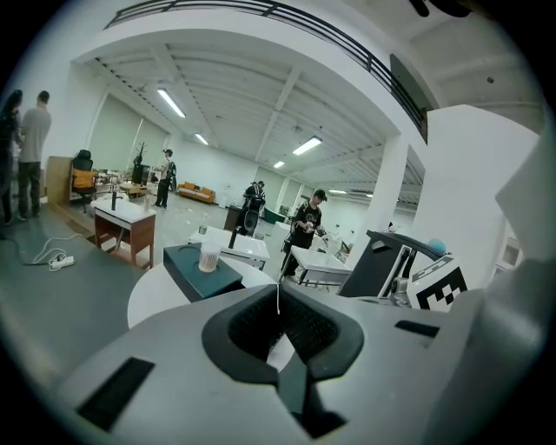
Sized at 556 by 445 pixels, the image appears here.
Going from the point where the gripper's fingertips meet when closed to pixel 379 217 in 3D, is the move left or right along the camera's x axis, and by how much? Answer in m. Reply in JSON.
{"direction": "right", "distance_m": 1.230}

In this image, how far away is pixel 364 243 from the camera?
4.906ft

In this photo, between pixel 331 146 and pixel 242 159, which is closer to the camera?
pixel 331 146

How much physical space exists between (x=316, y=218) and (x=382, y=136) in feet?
6.597

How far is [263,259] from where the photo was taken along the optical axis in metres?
1.182

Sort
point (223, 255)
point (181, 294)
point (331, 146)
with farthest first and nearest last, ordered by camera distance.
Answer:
1. point (331, 146)
2. point (223, 255)
3. point (181, 294)

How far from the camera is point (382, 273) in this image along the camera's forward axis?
0.794m

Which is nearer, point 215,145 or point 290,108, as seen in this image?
point 290,108

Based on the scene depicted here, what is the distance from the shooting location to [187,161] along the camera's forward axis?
490.9 centimetres

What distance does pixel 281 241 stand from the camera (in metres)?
3.967

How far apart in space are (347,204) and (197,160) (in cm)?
691.3

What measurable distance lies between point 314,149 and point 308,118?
135.0 cm

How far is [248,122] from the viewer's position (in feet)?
10.020

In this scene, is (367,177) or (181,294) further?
(367,177)

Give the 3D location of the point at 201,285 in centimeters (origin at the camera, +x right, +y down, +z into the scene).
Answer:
(-20.4, 17.1, 29.4)

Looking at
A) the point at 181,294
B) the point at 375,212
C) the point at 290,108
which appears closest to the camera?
the point at 181,294

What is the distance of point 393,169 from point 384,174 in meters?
0.132

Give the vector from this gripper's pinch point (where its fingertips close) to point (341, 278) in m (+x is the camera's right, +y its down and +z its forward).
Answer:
(0.796, 0.696, 1.406)

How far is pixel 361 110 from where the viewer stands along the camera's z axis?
1484 millimetres

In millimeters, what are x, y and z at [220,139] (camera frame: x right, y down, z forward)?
(-2565, -3528, 4929)

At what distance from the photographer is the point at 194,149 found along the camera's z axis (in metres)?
4.852

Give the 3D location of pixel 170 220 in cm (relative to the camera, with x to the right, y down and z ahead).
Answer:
(-301.4, 0.1, 305.5)

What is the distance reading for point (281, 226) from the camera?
407.1 centimetres

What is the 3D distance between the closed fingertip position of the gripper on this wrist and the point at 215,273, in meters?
0.337

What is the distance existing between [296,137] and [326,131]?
984 millimetres

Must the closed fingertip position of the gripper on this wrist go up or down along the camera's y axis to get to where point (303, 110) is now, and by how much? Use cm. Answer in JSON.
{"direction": "up", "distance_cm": 213.7}

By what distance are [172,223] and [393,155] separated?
15.685 feet
